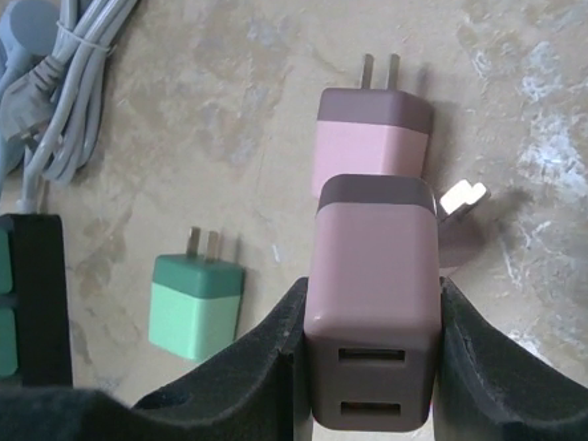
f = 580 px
point <490, 64> range from camera = 21.4 centimetres.
farther item, point <389, 391> vs point <228, 242> = Point <228, 242>.
point <526, 299> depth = 20.0 centimetres.
point <333, 125> observed depth = 22.8 centimetres.
